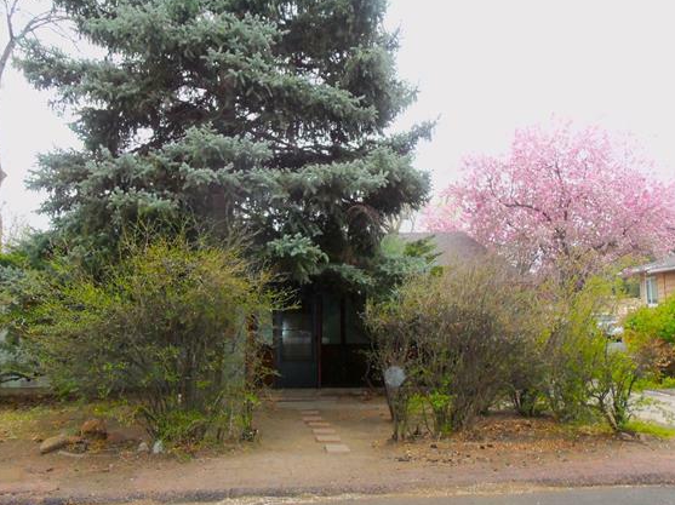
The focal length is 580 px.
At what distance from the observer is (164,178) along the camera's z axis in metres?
8.21

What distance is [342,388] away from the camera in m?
13.1

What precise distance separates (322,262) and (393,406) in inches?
111

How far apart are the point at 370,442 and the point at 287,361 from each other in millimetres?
5657

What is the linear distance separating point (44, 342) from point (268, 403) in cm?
395

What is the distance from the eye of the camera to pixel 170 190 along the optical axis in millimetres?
8269

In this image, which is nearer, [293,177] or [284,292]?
[284,292]

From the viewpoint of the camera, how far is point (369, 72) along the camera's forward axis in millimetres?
9482

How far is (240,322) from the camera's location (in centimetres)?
692

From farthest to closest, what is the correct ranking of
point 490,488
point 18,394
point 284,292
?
point 18,394, point 284,292, point 490,488

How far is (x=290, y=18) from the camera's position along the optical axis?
965 cm

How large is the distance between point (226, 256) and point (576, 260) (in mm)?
4985

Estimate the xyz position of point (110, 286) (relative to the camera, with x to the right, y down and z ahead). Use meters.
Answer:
(-2.51, 0.38, 6.39)

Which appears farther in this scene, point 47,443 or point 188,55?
point 188,55

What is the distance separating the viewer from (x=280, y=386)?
13110 mm

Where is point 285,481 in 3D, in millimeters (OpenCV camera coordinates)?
(-520, 2278, 5817)

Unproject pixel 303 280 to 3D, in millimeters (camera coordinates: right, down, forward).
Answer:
(-498, 406, 8511)

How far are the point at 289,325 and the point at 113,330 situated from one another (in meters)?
7.09

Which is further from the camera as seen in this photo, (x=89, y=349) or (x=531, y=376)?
(x=531, y=376)

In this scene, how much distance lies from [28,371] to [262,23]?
7319mm

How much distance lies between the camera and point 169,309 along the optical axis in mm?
6295

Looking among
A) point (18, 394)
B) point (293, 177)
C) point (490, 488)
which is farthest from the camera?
point (18, 394)

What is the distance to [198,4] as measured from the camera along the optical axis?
855 centimetres
